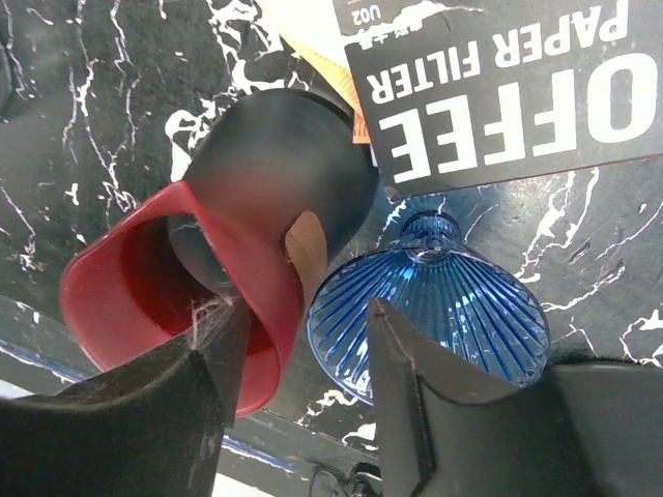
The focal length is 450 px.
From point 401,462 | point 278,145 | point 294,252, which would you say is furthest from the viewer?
point 278,145

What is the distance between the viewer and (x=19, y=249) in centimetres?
32.4

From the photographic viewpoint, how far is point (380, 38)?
0.145m

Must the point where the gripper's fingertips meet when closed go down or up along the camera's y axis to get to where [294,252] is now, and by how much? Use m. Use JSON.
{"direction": "up", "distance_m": 0.018}

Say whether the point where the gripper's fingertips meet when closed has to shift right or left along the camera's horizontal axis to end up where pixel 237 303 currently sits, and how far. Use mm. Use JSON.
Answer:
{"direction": "left", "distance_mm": 19}

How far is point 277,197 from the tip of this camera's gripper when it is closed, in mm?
38

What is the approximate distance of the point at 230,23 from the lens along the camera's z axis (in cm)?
20.8

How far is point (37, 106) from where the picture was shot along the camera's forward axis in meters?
0.255

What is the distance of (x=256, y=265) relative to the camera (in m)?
0.125

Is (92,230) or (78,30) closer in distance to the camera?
(78,30)

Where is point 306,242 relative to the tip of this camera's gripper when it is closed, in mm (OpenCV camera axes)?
(0, -21, 7)

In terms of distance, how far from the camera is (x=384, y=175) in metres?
0.174

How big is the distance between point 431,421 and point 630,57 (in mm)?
139

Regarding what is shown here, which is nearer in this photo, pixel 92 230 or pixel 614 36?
pixel 614 36

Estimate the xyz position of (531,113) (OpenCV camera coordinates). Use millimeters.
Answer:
(68, -46, 152)

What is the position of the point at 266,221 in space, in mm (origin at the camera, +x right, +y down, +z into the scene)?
(-21, -9, 143)

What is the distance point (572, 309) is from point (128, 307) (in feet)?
0.740

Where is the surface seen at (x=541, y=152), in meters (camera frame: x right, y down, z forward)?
(0.074, -0.034, 0.158)

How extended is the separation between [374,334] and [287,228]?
0.171 feet

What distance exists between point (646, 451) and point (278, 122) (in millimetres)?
178

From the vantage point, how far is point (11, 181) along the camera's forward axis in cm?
29.1

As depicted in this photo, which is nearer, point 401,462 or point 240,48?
point 401,462

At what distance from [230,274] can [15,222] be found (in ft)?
0.912

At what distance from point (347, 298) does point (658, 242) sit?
6.15 inches

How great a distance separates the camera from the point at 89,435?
48 mm

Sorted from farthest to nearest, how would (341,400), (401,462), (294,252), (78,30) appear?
(341,400) > (78,30) > (294,252) > (401,462)

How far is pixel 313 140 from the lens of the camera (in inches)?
7.45
